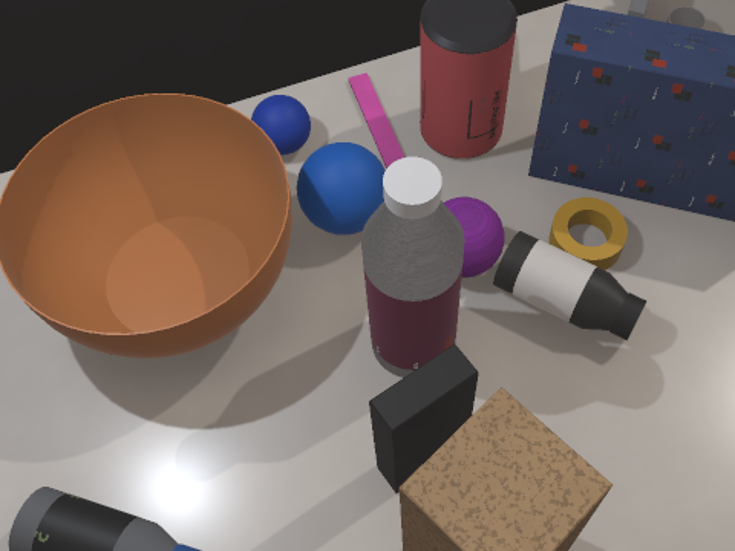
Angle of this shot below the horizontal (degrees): 60
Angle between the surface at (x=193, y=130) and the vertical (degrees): 12
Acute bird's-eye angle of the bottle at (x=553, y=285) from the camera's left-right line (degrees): 32
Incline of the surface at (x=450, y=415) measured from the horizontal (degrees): 90
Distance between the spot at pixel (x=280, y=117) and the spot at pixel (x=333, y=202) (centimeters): 9.5
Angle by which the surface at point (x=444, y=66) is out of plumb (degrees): 0
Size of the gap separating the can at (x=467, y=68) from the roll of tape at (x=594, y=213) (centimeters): 7.9
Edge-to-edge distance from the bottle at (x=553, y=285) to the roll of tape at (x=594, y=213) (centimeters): 0.6
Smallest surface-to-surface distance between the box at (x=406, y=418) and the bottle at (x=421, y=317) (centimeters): 3.3
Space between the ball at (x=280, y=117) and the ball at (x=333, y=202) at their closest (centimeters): 2.9
